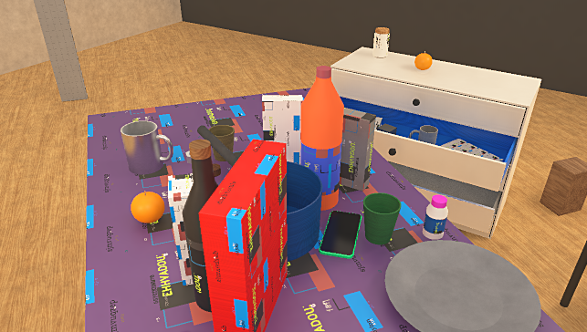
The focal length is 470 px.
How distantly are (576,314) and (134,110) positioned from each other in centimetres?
161.8

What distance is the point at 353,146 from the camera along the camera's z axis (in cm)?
107.1

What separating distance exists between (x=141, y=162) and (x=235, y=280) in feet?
2.083

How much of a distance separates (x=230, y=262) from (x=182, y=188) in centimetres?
21.5

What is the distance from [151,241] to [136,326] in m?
0.218

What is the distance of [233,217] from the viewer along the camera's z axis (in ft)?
1.862

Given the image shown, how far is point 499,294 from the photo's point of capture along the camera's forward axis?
822mm

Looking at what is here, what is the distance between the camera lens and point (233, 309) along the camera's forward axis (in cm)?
65.0

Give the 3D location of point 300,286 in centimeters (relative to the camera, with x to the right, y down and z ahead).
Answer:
(1.3, 21.9, 84.6)

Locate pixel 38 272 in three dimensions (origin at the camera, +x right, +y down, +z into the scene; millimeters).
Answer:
(-935, 391, 1755)

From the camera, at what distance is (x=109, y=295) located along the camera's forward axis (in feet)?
2.726

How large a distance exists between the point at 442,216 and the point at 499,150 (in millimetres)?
1035

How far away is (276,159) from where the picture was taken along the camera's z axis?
0.690 meters

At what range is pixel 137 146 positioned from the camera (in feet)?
3.732

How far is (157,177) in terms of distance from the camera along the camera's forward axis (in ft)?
3.828

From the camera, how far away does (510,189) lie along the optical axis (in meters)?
2.238

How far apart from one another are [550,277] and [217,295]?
1531 mm

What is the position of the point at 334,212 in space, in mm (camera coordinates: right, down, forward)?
(90, 101, 1029)
